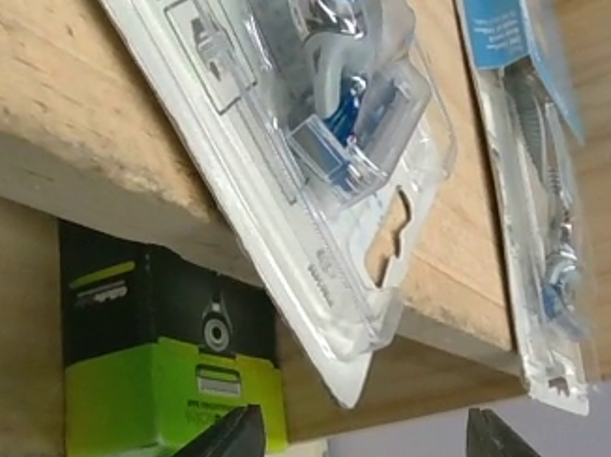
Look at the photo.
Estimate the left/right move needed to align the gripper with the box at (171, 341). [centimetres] About 9 centimetres to the left, I think.
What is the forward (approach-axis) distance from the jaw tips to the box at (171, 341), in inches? Roughly 5 inches.
